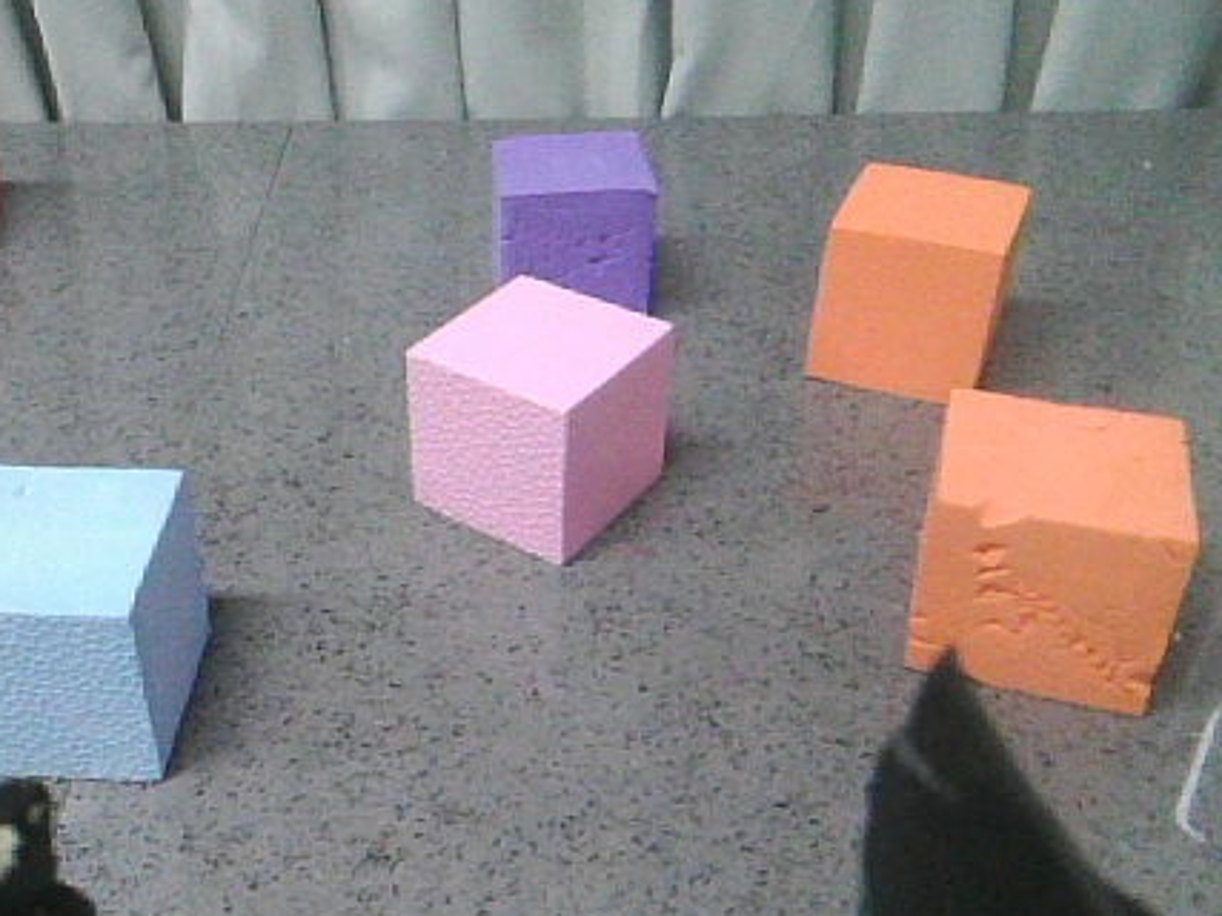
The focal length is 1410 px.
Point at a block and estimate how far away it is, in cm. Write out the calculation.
Pixel: (1060, 525)
Opposite edges: (1029, 690), (1087, 407)
Size in pixels = √((1087 - 1029)² + (690 - 407)²) = 289 px
Physical size ≈ 8.0 cm
Depth = focal length · physical size / size in pixels = 1410 · 8.0 / 289 = 39.0 cm
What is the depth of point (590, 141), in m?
0.564
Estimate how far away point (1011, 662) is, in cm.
38.7
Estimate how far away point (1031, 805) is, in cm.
10.1
